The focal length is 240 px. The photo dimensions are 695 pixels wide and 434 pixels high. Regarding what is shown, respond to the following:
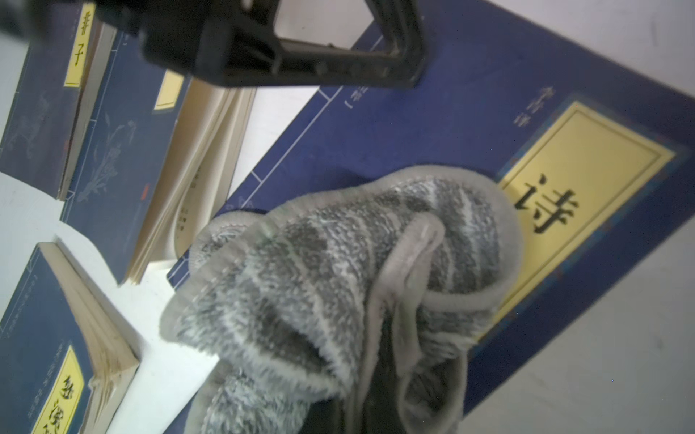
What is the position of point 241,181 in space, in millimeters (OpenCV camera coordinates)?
(-58, -18, 136)

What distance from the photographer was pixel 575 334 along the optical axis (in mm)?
89

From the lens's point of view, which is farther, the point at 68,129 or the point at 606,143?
the point at 68,129

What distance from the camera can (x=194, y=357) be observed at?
0.13 m

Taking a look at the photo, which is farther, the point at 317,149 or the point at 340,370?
the point at 317,149

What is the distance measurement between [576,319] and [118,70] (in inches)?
10.70

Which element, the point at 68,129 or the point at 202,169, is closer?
the point at 202,169

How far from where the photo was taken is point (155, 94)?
138 mm

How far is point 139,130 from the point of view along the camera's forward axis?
0.460 feet

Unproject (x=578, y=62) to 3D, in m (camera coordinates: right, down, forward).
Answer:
(0.085, -0.052, 0.089)

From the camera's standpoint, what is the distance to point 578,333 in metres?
0.09

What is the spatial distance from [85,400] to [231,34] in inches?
7.69

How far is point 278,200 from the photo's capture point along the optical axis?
124 mm

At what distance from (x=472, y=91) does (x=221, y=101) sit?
122mm

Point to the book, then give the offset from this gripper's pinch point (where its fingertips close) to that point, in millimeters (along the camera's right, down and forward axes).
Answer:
(470, 124), offset (49, -85, 3)

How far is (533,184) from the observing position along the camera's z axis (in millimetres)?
90

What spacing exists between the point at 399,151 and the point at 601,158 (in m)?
0.07

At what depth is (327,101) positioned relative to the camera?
120 millimetres
